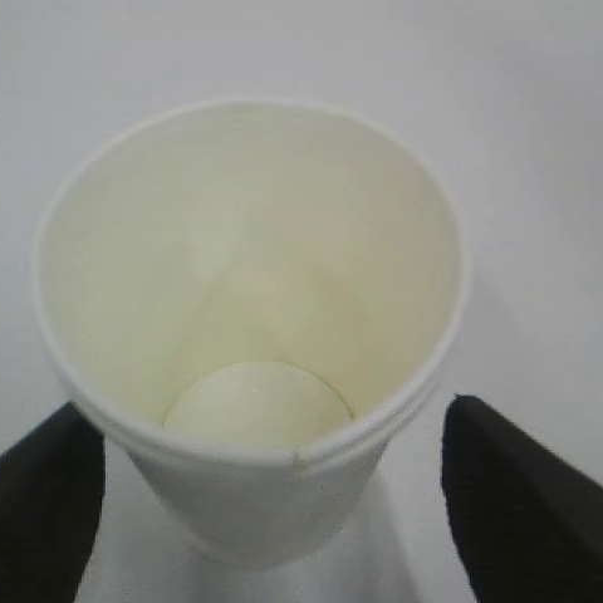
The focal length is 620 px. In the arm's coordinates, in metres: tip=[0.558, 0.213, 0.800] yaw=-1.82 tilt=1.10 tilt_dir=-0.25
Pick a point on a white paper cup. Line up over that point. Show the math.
White paper cup: at (251, 378)
Where the gripper would land: (272, 542)
Gap right in the picture ≈ -0.007 m
Gap up in the picture ≈ 0.043 m
Picture right, in the arm's axes = (cos(yaw), sin(yaw)) = (cos(-1.82), sin(-1.82)) = (-0.247, -0.969)
Picture up, in the arm's axes = (-sin(yaw), cos(yaw)) = (0.969, -0.247)
Move = gap right * picture right + gap up * picture up = -0.007 * (-0.247, -0.969) + 0.043 * (0.969, -0.247) = (0.043, -0.004) m
Goal = tip + move = (0.558, 0.213) + (0.043, -0.004) = (0.601, 0.209) m
Distance to move = sqrt(0.043^2 + (-0.004)^2) = 0.043 m
Lined up already (within 0.02 m)? 0.043 >= 0.02, so no
